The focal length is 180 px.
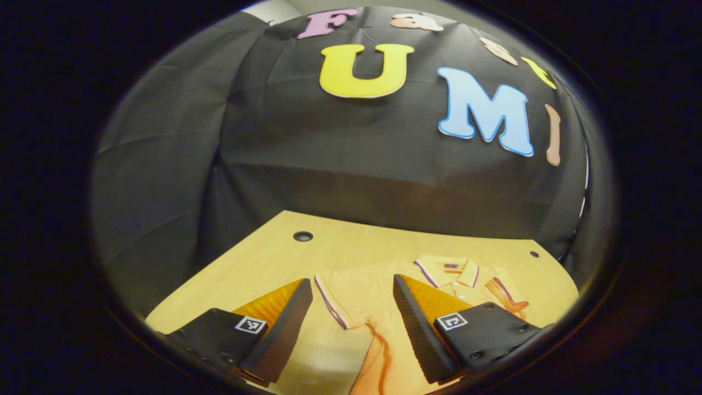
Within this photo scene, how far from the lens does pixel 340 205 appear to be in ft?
1.955

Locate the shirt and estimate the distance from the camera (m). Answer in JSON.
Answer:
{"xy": [362, 307], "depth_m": 0.258}

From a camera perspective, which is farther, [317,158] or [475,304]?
[317,158]

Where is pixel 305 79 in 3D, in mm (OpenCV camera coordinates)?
(-176, -539, 502)

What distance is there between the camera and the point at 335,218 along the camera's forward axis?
0.614 meters

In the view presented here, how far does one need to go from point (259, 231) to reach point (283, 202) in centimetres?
19.9

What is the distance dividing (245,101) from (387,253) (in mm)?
894

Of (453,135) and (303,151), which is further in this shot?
(303,151)

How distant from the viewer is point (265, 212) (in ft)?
2.202

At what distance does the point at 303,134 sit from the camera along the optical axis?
55.6 centimetres

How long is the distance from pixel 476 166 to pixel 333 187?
0.496 meters

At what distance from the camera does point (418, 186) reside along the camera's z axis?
0.531 m

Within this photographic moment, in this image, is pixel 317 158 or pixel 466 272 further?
pixel 317 158

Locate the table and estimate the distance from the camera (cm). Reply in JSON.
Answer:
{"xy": [258, 269], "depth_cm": 31.6}

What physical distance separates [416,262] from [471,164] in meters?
0.400

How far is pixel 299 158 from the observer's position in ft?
1.898

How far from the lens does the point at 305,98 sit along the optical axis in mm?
522

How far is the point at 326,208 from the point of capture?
2.001 feet

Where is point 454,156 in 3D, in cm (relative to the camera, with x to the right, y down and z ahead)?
(34.0, -17.4, 48.6)
